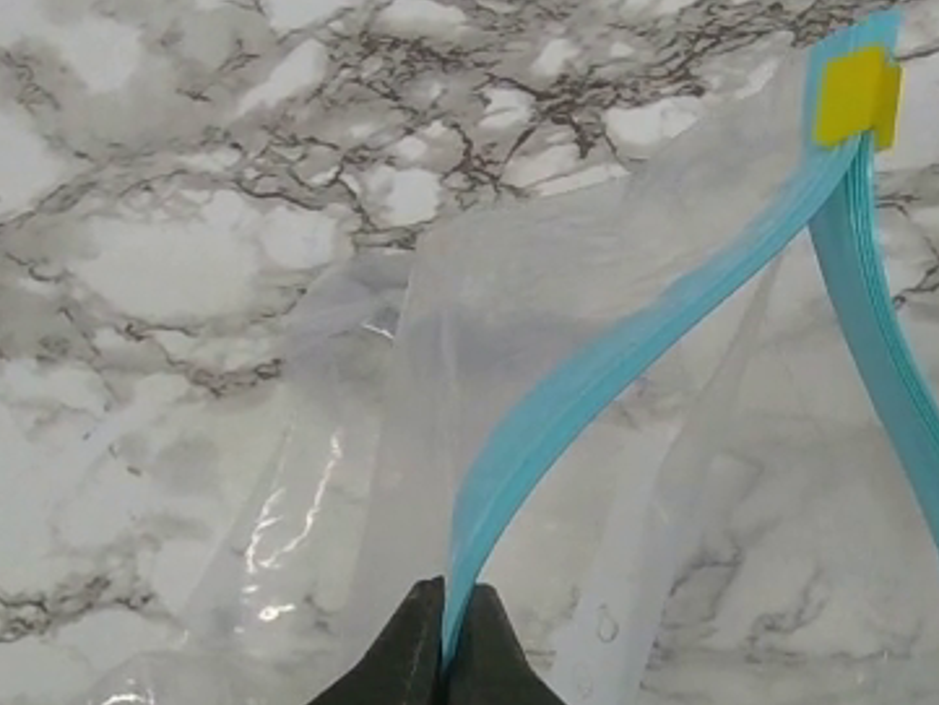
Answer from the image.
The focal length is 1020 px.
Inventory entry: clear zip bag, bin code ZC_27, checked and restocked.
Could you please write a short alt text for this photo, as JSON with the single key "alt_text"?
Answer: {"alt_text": "A dark gripper holding one edge of an open clear plastic zip bag on a marble-patterned surface."}
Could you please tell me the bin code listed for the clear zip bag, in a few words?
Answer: ZC_27
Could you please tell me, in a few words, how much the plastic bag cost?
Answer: Sorry, the photo can't show that.
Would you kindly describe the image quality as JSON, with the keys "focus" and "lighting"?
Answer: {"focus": "slightly soft", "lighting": "fairly even, with some bright glare on the plastic"}
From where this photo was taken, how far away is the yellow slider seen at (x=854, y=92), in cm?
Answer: About 15 cm.
